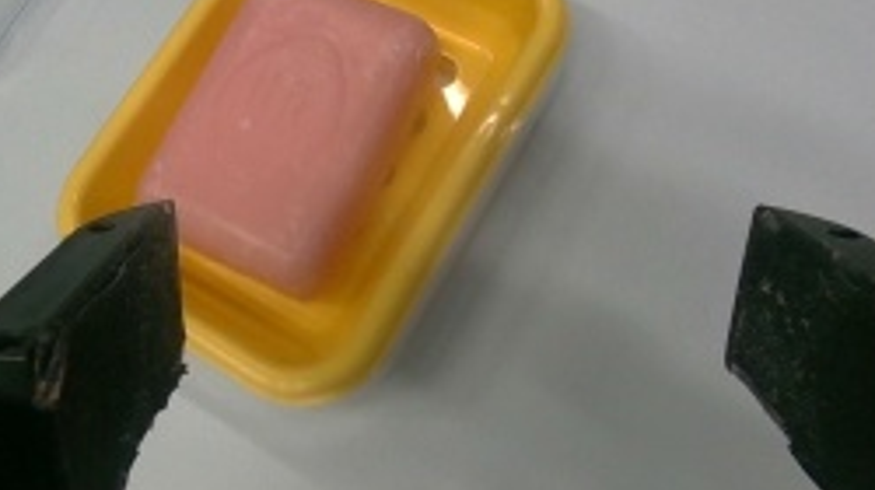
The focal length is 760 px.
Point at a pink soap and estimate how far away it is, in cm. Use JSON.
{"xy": [271, 166], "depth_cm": 18.3}
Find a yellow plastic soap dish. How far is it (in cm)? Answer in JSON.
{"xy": [302, 348], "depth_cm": 18.6}
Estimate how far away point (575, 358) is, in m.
0.200
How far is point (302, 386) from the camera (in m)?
0.172
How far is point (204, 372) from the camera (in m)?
0.212
